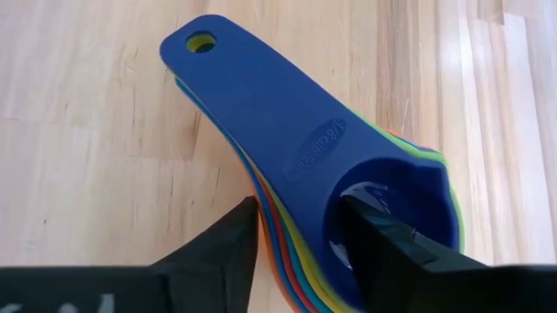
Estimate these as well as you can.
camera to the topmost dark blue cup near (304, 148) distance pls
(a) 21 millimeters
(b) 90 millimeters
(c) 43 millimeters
b
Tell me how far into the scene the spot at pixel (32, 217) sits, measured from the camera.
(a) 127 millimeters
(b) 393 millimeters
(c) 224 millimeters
a
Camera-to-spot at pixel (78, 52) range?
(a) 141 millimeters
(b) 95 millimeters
a
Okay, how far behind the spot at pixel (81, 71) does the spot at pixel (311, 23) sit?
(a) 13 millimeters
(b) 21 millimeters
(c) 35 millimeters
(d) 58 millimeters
c
